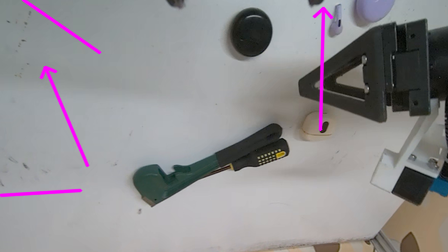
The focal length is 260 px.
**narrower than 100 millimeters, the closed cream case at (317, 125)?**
Yes.

